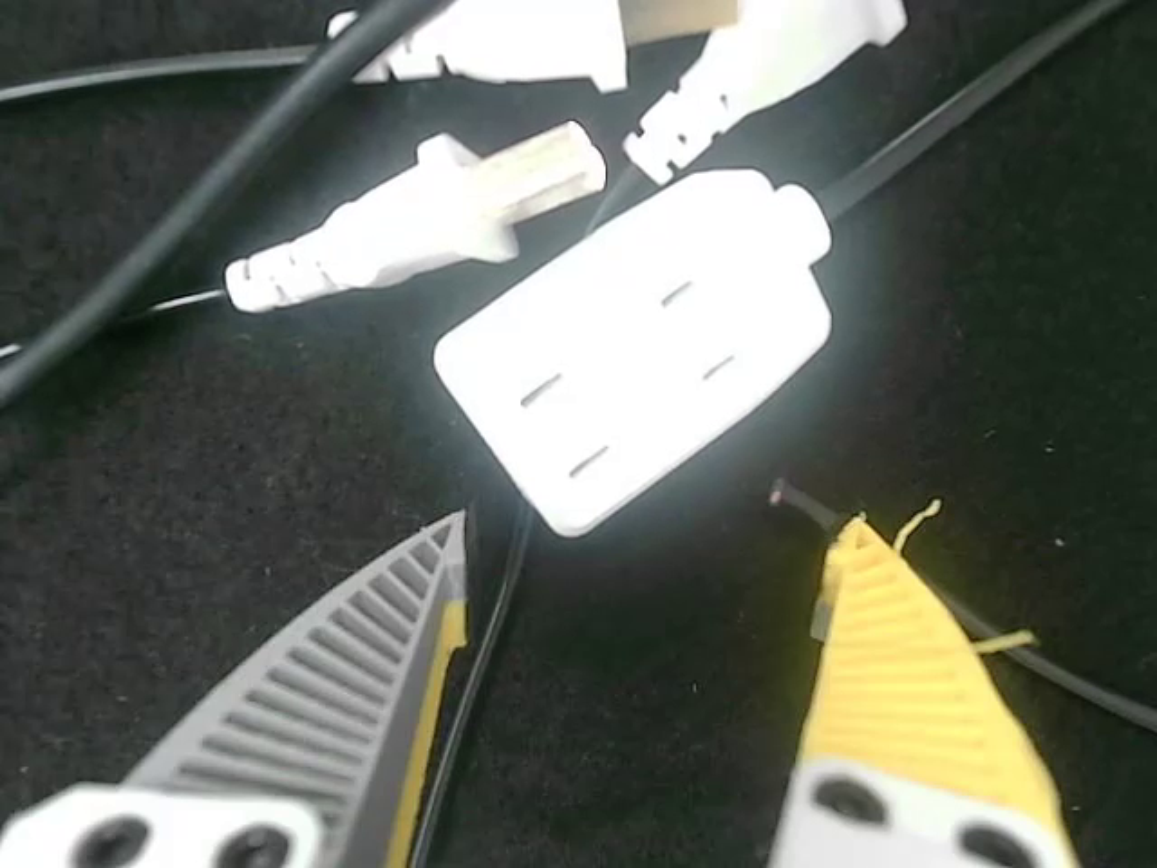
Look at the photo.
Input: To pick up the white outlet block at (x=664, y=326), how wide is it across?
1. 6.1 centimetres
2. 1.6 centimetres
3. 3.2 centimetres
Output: 3.
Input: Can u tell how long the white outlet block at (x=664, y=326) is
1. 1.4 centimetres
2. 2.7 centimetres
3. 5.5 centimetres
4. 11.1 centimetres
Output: 3.
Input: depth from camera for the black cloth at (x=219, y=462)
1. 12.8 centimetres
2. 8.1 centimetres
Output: 1.
